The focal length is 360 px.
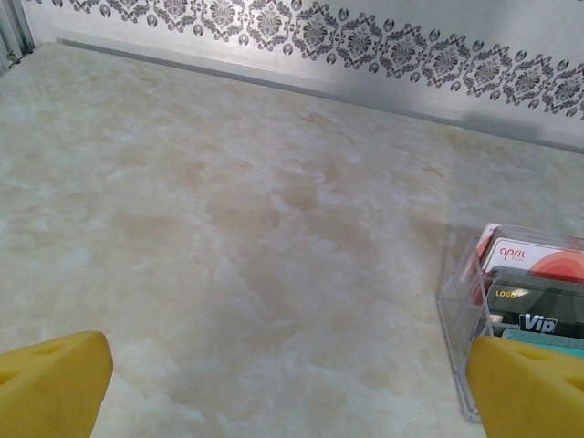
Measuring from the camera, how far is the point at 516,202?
42.0 centimetres

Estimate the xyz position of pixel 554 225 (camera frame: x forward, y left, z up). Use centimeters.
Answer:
(40.4, -30.6, -0.4)

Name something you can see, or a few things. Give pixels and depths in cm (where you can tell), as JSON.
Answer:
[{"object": "clear box", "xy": [456, 319]}, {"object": "red-and-white card", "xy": [538, 260], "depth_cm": 26.1}, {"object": "dark card", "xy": [538, 306], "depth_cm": 25.4}]

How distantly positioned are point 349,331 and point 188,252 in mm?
143

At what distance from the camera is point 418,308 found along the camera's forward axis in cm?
30.0

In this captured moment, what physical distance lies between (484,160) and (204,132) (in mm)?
359

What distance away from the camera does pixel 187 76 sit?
0.47 metres

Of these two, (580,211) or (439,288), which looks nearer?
(439,288)

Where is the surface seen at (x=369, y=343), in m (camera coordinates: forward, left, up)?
(0.272, -0.063, -0.092)

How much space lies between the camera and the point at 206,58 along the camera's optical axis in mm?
492

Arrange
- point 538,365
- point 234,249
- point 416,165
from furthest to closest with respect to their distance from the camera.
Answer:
point 416,165
point 234,249
point 538,365

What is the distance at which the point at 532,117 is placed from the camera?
1.715 feet

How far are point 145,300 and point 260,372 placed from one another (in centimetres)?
9.9

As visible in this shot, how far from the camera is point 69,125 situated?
37.1cm

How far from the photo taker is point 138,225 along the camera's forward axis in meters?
0.30

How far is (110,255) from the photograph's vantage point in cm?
28.2

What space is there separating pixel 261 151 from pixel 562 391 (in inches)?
14.12

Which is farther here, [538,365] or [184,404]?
[184,404]
